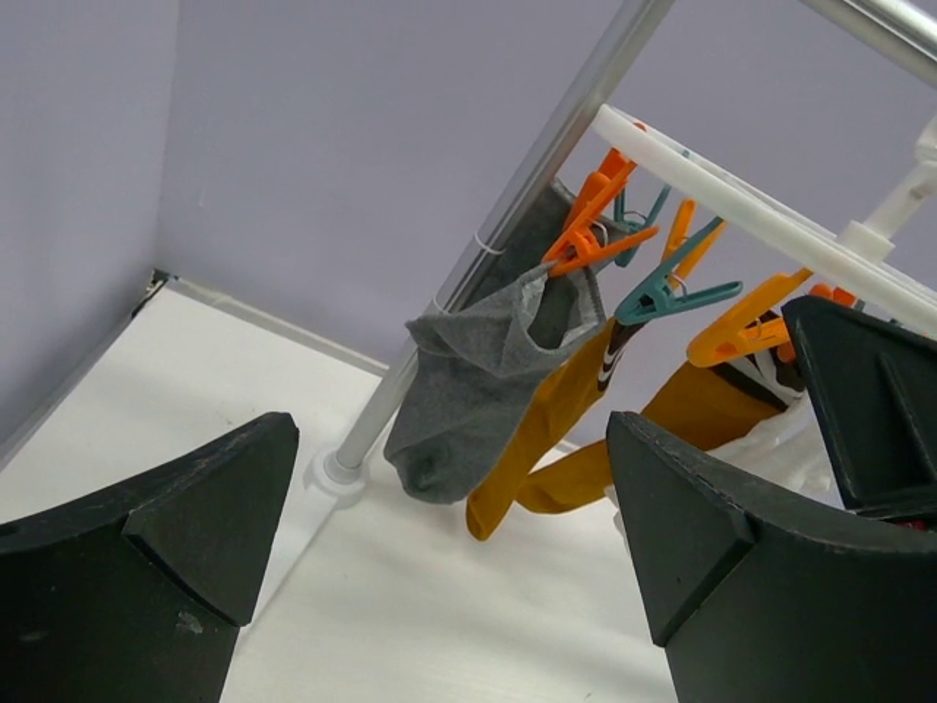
Position of the grey sock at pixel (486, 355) w.r.t. the fingertips, camera axes x right, y down, z forward, in meters. Answer: 0.013, -0.019, 0.162
Tell me where the orange clip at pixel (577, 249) is, measured from the fingertips: x, y, z in meters, camera axes x right, y down, z forward. Answer: 0.057, -0.070, 0.132
